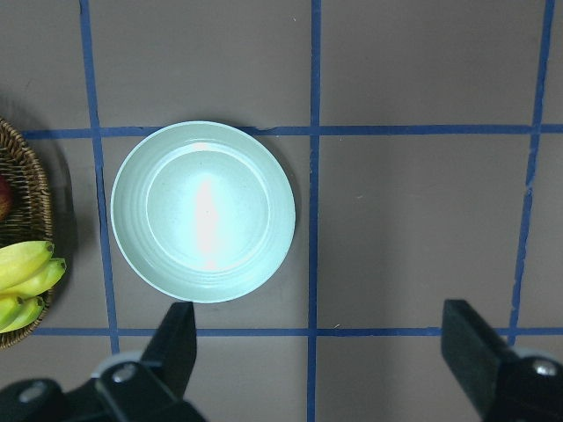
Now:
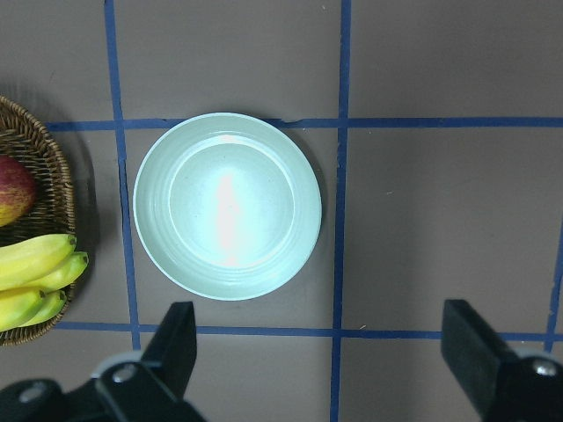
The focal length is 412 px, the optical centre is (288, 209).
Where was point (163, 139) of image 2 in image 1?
[139, 147]
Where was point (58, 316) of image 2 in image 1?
[36, 322]
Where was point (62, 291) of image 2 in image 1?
[40, 297]
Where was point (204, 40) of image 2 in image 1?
[179, 50]
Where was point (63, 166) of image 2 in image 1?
[40, 174]
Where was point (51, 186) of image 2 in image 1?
[28, 194]
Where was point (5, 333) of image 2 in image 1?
out of view
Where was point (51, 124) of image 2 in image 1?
[27, 132]
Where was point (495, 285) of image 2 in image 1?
[461, 283]
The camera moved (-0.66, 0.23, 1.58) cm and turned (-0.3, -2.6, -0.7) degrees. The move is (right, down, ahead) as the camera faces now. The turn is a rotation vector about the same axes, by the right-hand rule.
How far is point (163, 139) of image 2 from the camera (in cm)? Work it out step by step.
Match in image 1: (139, 147)
Lens distortion: small
Corrected for the turn = (139, 147) rotated by (0.3, 2.6, 0.7) degrees = (160, 144)
Disparity in y = 144 - 139 = 5 px, too small to triangulate
Estimated depth: about 41.0 cm
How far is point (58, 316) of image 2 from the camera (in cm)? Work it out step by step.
Match in image 1: (36, 322)
Lens distortion: small
Corrected for the turn = (36, 322) rotated by (0.3, 2.6, 0.7) degrees = (60, 314)
Disparity in x = 60 - 58 = 2 px, too small to triangulate
Estimated depth: about 44.8 cm
